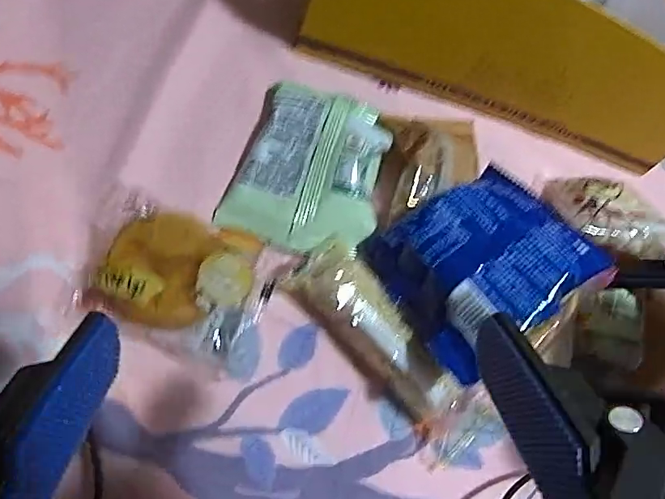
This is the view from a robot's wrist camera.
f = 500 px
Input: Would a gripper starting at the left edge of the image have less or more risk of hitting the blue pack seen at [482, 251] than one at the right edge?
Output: Less
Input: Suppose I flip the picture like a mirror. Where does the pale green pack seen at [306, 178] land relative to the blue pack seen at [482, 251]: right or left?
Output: Right
